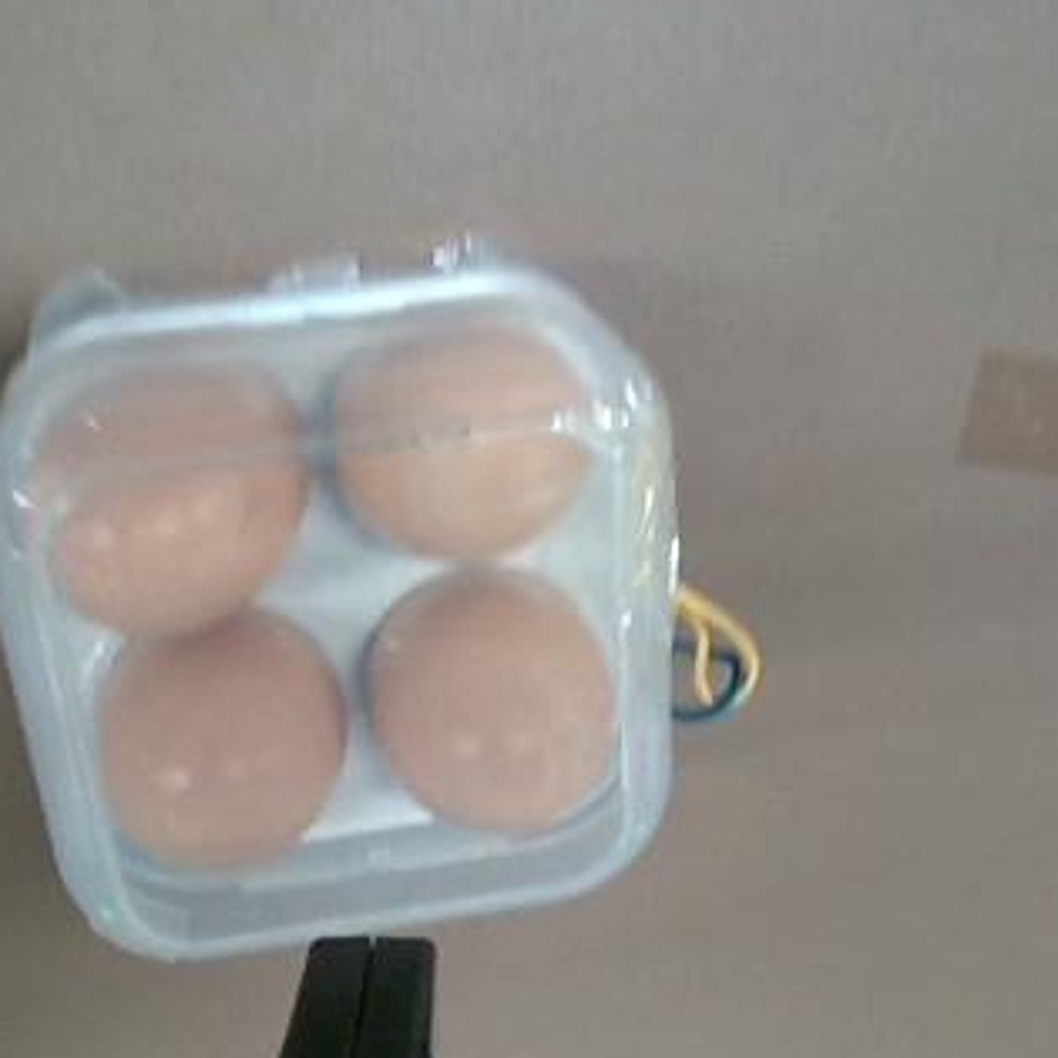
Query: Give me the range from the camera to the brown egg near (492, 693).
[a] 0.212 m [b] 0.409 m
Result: a
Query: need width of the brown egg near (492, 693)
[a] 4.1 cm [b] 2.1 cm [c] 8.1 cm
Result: a
